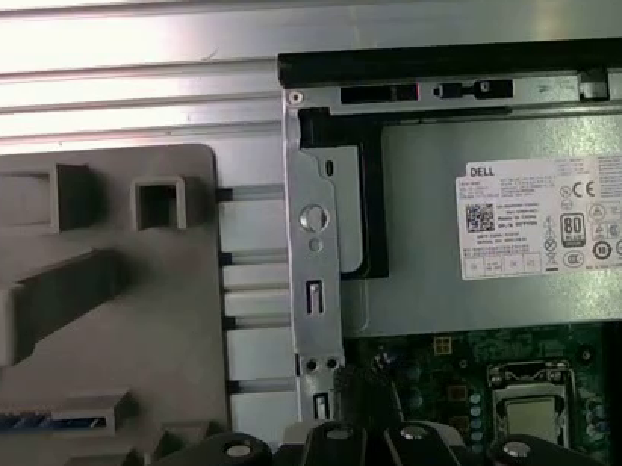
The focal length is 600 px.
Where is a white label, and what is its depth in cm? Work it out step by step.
Position in the image: (568, 214)
Edge pixels: (558, 159), (565, 270)
Span in pixels = √((565 - 558)² + (270 - 159)²) = 111 px
Actual span ≈ 4.0 cm
Distance from the camera = focal length · actual span / span in pixels = 600 · 4.0 / 111 = 21.6 cm
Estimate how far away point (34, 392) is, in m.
0.360
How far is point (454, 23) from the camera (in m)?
0.378
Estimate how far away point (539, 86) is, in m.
0.208
